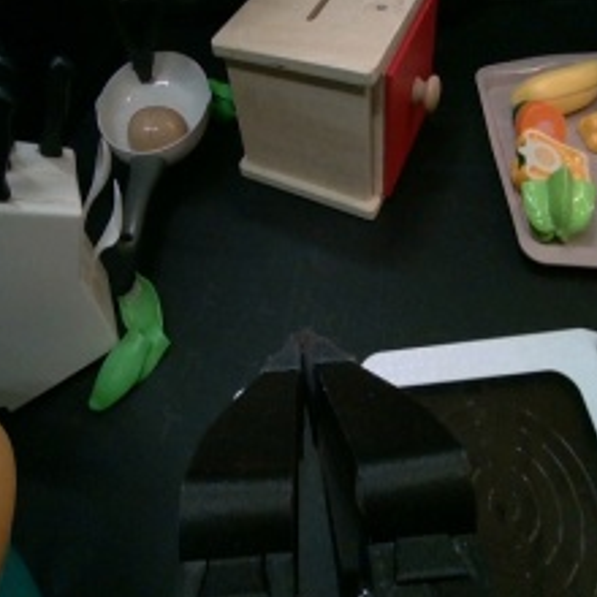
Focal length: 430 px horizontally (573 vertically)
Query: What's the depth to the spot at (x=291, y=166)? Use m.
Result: 0.464 m
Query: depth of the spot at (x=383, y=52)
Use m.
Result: 0.368 m
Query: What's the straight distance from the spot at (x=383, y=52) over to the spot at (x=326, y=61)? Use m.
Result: 0.050 m
